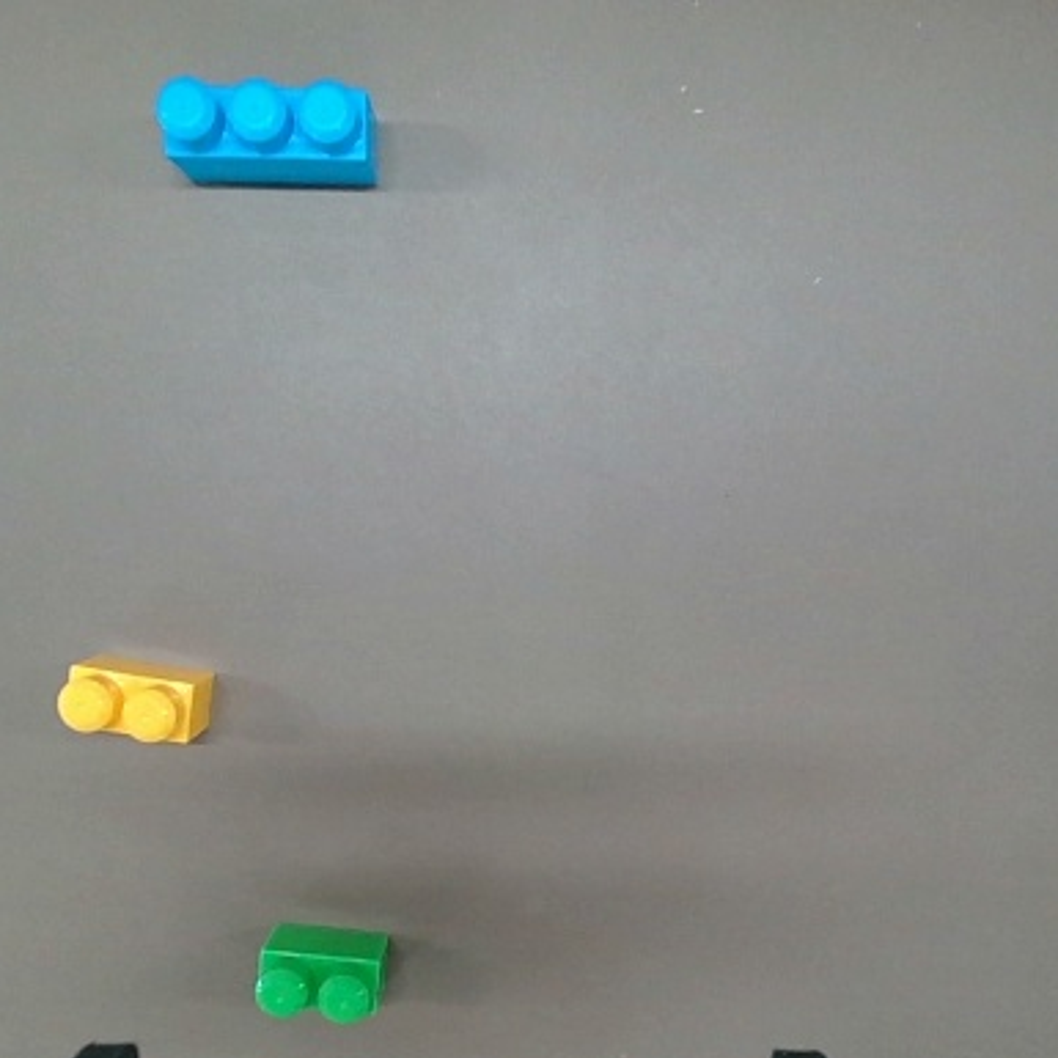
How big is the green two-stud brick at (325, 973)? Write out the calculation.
True span ≈ 6.5 cm
Edges: (258, 966), (384, 981)
Span in the image = √((384 − 258)² + (981 − 966)²) = 127 px
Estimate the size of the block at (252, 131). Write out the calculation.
True span ≈ 9.5 cm
Edges: (162, 130), (374, 134)
Span in the image = √((374 − 162)² + (134 − 130)²) = 212 px
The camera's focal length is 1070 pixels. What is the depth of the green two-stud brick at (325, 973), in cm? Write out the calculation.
Distance from the camera = focal length × true span / span in the image = 1070 × 6.5 / 127 = 54.8 cm
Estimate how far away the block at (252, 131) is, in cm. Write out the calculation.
Distance from the camera = focal length × true span / span in the image = 1070 × 9.5 / 212 = 47.9 cm
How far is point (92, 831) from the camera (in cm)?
57.8
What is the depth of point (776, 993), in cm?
60.1
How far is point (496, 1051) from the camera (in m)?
0.602
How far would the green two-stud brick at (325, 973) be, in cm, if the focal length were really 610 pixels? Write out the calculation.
Distance from the camera = focal length × true span / span in the image = 610 × 6.5 / 127 = 31.2 cm
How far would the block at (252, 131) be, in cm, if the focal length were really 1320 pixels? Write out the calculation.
Distance from the camera = focal length × true span / span in the image = 1320 × 9.5 / 212 = 59.2 cm
